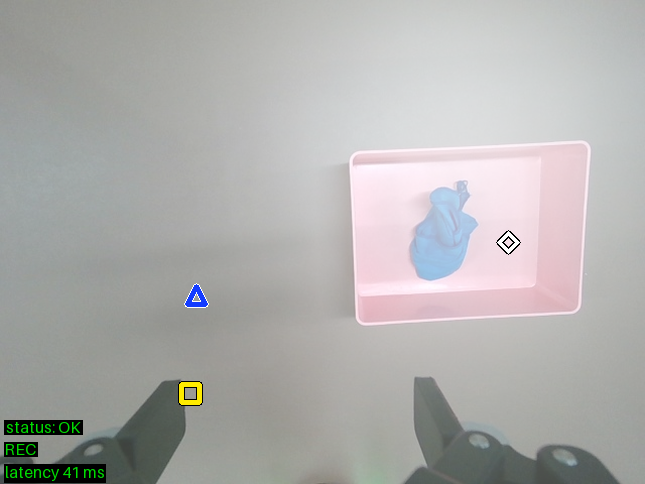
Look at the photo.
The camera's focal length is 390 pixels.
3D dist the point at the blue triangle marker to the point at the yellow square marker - 0.180m.
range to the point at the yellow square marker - 0.681m.
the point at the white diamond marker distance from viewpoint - 0.635m.
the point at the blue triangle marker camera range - 0.648m.
